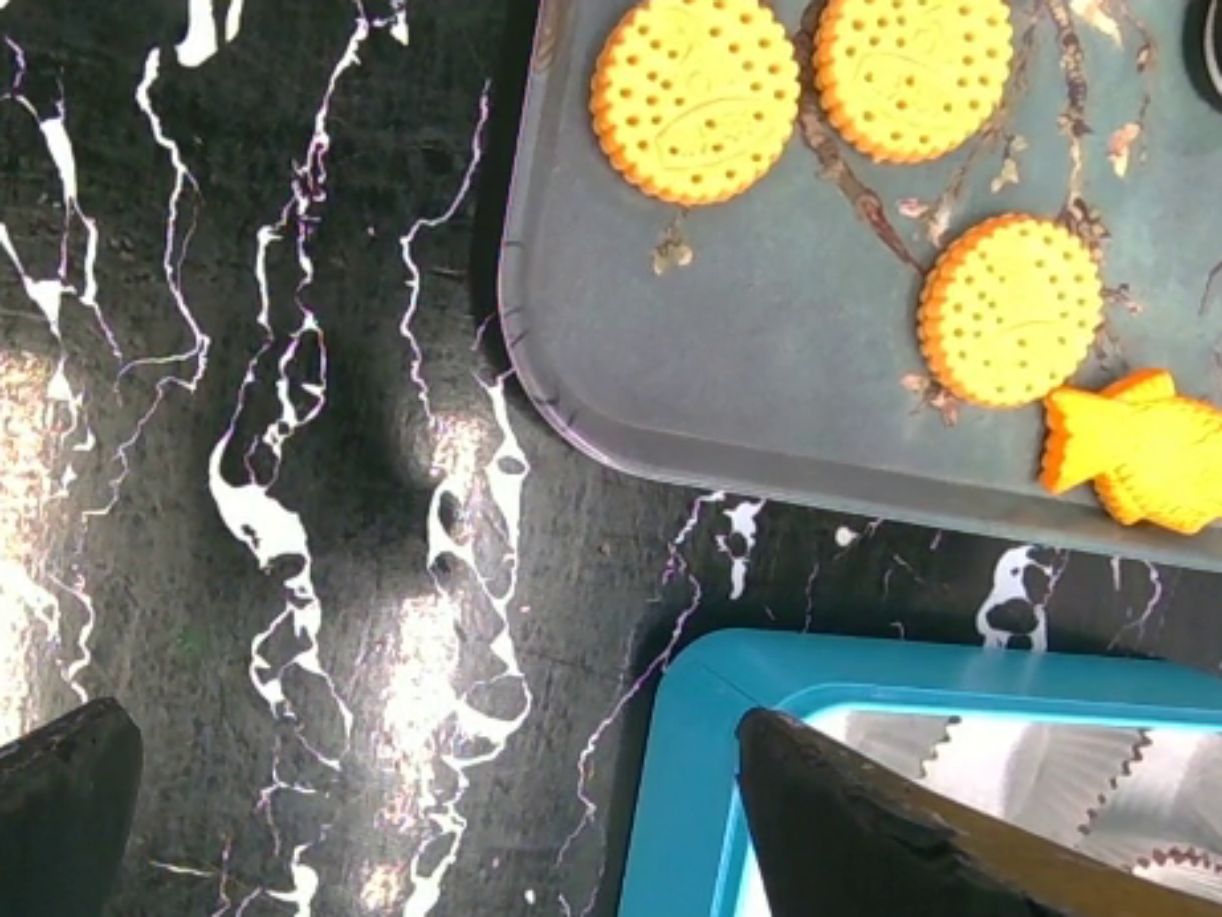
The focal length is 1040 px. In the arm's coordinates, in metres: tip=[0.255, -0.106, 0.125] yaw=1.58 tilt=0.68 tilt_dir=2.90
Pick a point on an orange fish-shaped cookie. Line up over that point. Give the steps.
Orange fish-shaped cookie: pixel (1162, 454)
Spot straight below the gripper: (359, 571)
Error right in the picture: about 0.211 m
Error up in the picture: about 0.031 m
Picture right, in the arm's axes = (cos(yaw), sin(yaw)) = (cos(1.58), sin(1.58)) = (-0.009, 1.000)
Picture up, in the arm's axes = (-sin(yaw), cos(yaw)) = (-1.000, -0.009)
Move = error right * picture right + error up * picture up = 0.211 * (-0.009, 1.000) + 0.031 * (-1.000, -0.009) = (-0.033, 0.211) m
Target = tip + move = (0.255, -0.106) + (-0.033, 0.211) = (0.222, 0.105) m
Length of the move = sqrt((-0.033)^2 + 0.211^2) = 0.214 m
Lined up before the move (within 0.02 m)? 0.214 >= 0.02, so no
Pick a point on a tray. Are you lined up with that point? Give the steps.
Tray: pixel (727, 343)
Spot straight below the gripper: (359, 571)
Error right in the picture: about 0.093 m
Error up in the picture: about 0.058 m
Picture right, in the arm's axes = (cos(yaw), sin(yaw)) = (cos(1.58), sin(1.58)) = (-0.009, 1.000)
Picture up, in the arm's axes = (-sin(yaw), cos(yaw)) = (-1.000, -0.009)
Move = error right * picture right + error up * picture up = 0.093 * (-0.009, 1.000) + 0.058 * (-1.000, -0.009) = (-0.059, 0.092) m
Target = tip + move = (0.255, -0.106) + (-0.059, 0.092) = (0.196, -0.014) m
Length of the move = sqrt((-0.059)^2 + 0.092^2) = 0.109 m
Lined up (within 0.02 m)? 0.109 >= 0.02, so no
